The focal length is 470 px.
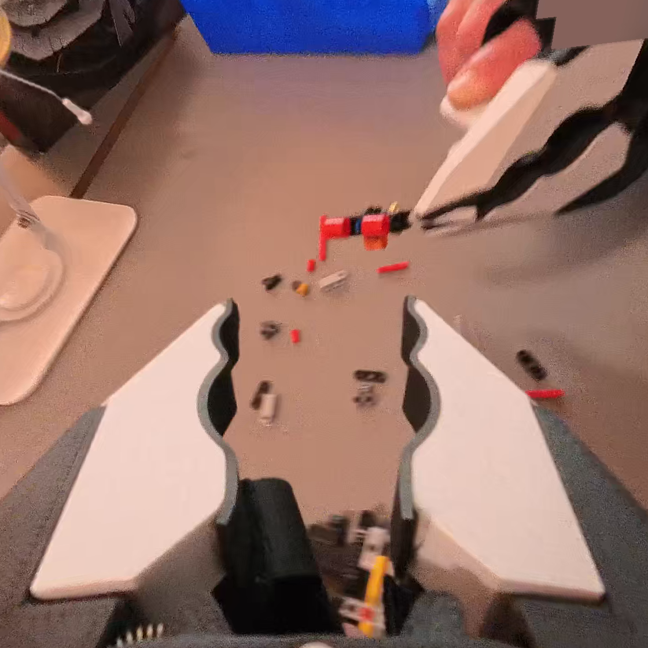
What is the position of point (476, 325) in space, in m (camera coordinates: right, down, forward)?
(0.109, 0.002, 0.336)

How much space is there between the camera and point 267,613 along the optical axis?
0.220 meters

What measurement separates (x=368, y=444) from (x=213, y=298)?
0.621 ft

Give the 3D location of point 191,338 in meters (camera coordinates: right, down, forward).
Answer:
(-0.032, 0.004, 0.113)

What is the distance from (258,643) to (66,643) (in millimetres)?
24

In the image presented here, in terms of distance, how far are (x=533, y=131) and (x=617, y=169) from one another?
65 millimetres

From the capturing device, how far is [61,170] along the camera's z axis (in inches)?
22.09

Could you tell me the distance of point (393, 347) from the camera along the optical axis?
343mm

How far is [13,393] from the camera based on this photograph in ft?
1.326

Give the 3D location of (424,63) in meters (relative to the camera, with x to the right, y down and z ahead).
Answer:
(0.101, -0.260, 0.489)

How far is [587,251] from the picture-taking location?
0.343 meters

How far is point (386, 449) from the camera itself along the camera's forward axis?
30.6 cm

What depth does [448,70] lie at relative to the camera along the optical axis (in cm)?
25.7

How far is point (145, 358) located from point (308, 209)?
0.195 metres

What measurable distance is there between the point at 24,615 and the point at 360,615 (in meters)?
0.217

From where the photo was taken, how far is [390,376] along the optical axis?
33.2 cm

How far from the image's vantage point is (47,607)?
5.7 centimetres

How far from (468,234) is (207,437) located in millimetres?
335
